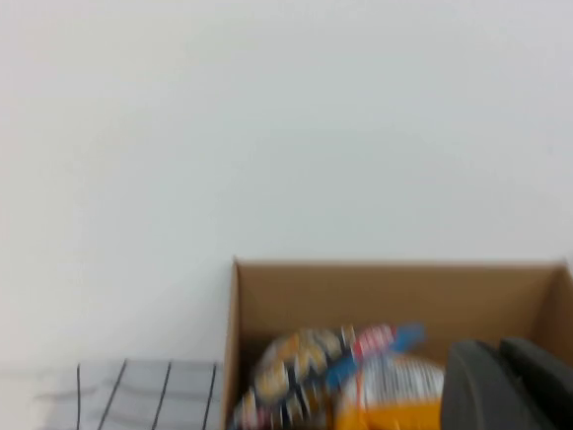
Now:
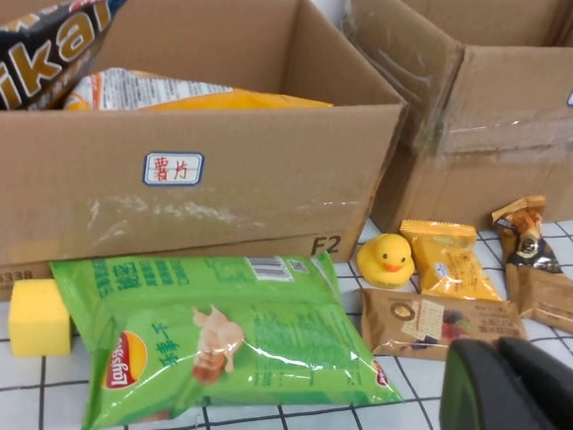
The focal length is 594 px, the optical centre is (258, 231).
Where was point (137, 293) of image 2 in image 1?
out of view
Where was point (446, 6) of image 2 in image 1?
out of view
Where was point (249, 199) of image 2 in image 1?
out of view
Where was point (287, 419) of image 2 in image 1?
out of view
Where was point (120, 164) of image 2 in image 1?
out of view
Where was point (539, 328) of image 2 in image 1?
out of view
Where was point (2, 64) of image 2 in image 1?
[294, 398]
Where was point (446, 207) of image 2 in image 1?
out of view
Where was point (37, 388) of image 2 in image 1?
out of view
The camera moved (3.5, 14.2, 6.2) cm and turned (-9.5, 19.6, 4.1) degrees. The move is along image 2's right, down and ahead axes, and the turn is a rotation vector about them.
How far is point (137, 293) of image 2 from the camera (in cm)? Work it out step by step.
Match in image 1: out of view, so can't triangulate
Depth ≈ 36.7 cm
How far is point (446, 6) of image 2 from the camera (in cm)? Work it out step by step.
Match in image 1: out of view, so can't triangulate
Depth ≈ 60.4 cm
